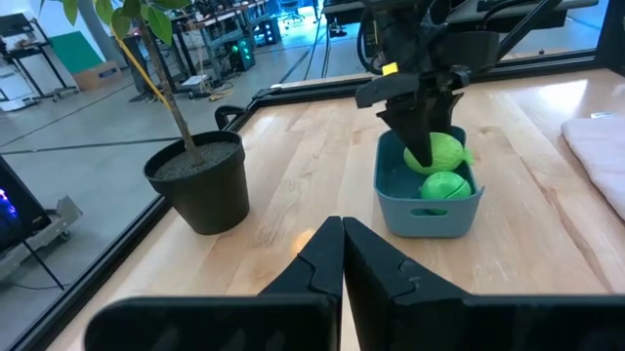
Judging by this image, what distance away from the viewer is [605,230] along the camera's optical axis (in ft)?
0.966

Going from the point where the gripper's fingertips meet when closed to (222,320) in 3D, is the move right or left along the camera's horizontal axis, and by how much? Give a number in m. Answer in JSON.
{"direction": "left", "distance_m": 0.021}

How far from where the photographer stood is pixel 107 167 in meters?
2.797

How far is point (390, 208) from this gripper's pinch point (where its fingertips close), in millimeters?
210

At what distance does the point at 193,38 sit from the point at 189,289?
4.925 meters

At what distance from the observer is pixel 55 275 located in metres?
1.678

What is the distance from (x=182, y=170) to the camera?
383 millimetres

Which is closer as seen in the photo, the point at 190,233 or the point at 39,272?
the point at 190,233

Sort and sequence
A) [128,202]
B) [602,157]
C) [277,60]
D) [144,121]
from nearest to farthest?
[602,157] → [128,202] → [144,121] → [277,60]

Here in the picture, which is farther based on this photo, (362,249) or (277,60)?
(277,60)

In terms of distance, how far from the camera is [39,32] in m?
4.825

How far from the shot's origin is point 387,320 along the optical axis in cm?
6.2

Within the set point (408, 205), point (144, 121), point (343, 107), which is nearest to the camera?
point (408, 205)

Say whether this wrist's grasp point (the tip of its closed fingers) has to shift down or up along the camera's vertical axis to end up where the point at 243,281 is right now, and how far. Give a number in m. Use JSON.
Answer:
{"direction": "down", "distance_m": 0.088}

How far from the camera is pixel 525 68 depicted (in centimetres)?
63.0

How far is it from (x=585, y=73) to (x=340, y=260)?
757 mm

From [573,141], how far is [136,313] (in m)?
0.509

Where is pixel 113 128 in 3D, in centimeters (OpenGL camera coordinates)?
(-238.5, 59.8, -371.6)

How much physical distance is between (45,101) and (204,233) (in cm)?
678.2

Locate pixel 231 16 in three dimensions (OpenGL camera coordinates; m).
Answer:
(-1.289, 2.527, -4.876)

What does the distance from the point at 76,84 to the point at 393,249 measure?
6.769 m

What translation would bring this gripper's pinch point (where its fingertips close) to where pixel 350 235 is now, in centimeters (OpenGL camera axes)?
(0.0, 0.3, 2.0)

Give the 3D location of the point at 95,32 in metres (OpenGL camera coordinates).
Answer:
(-3.715, 2.472, -5.286)

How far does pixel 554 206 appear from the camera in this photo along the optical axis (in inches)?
13.08

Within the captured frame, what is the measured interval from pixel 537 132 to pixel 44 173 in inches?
149.82

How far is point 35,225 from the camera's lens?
1869 mm

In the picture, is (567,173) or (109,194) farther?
(109,194)
